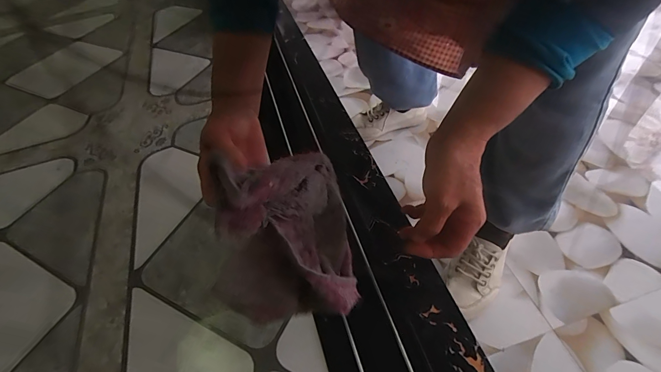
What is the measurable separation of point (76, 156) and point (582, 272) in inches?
41.99

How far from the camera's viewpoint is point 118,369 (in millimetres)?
450

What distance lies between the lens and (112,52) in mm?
1239

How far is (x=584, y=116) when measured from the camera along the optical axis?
0.397 meters

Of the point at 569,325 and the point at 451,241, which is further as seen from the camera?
the point at 569,325

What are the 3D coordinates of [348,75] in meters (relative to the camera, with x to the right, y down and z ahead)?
(0.063, -0.380, 1.159)

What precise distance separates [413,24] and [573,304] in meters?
0.578

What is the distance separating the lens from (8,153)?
776mm

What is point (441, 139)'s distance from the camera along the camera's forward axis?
0.333 meters

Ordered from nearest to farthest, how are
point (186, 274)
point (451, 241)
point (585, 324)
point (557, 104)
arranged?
point (451, 241) < point (557, 104) < point (186, 274) < point (585, 324)

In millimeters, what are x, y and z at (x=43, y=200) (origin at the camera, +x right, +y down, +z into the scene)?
(-558, 28, 656)

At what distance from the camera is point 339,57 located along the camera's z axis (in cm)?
125.3

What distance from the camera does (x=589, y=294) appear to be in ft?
2.058

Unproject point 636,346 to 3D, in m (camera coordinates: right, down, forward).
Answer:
(0.514, 0.270, 0.567)

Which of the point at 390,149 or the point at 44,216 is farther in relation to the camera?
the point at 390,149

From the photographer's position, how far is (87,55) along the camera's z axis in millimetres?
1156

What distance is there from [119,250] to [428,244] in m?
0.506

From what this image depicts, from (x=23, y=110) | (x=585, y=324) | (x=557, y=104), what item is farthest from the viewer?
(x=23, y=110)

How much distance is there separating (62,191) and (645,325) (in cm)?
110.9

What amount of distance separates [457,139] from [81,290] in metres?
0.578

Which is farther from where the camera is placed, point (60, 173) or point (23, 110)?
point (23, 110)

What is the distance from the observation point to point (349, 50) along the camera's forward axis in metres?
1.264

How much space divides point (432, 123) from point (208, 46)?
682 millimetres
